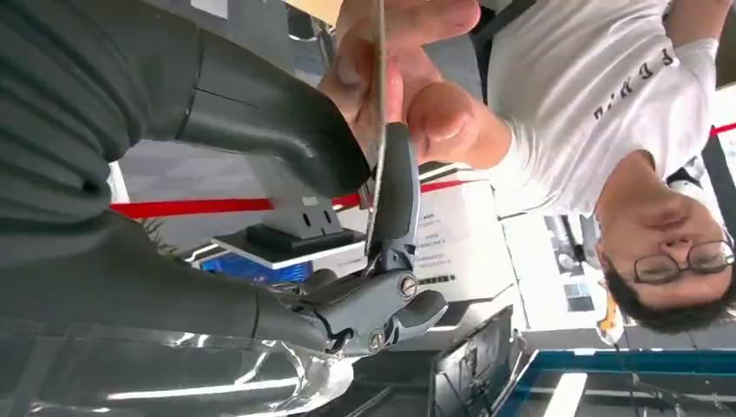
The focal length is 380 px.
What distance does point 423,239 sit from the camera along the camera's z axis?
248.45 inches

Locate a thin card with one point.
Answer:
(378, 88)
